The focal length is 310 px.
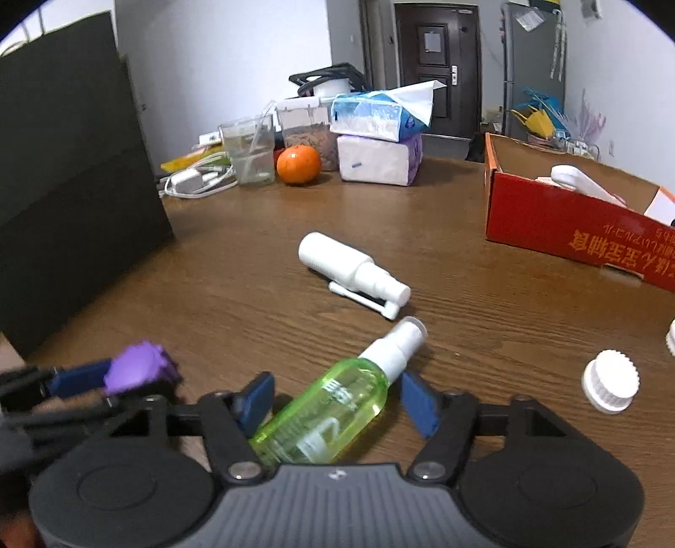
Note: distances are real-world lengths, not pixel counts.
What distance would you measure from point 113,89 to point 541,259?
0.486 metres

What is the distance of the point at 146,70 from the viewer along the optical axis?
246.0 cm

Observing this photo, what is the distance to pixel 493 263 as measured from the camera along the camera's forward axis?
25.1 centimetres

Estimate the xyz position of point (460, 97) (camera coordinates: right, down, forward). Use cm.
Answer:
(171.7, -293.7, 350.1)

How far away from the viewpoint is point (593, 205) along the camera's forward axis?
0.200m

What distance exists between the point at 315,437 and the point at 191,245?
11.73 inches

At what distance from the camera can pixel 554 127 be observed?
1709mm

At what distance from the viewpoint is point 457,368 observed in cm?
17.6

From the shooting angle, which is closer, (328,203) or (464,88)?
(328,203)

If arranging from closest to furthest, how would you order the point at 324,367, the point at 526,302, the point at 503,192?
the point at 324,367 → the point at 526,302 → the point at 503,192

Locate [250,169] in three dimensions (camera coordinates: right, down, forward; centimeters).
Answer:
(-13.9, -21.2, 44.7)

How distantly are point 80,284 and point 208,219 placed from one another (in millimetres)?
189

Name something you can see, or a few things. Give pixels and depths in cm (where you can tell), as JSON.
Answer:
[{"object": "white cap", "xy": [610, 380]}, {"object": "green spray bottle", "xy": [330, 414], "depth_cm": 11.3}, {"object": "white spray bottle", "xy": [350, 270], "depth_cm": 21.9}, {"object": "clear cup", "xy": [249, 154]}, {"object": "red cardboard box", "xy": [569, 219], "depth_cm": 22.2}]

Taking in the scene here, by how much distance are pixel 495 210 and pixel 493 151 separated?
0.347 feet

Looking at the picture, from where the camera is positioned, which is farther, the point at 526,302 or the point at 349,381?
the point at 526,302

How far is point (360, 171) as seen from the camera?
40.6 centimetres

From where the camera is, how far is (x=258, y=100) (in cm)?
245.5

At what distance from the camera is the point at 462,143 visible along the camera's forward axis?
11.906ft
